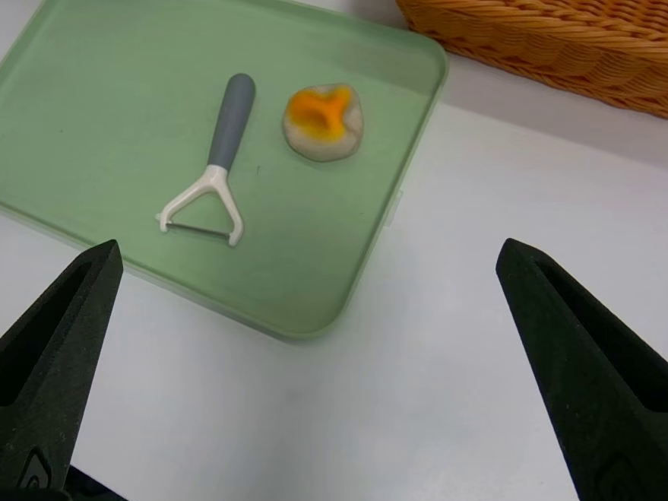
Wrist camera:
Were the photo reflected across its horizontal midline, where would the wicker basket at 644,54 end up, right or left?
right

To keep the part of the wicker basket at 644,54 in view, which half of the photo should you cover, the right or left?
left

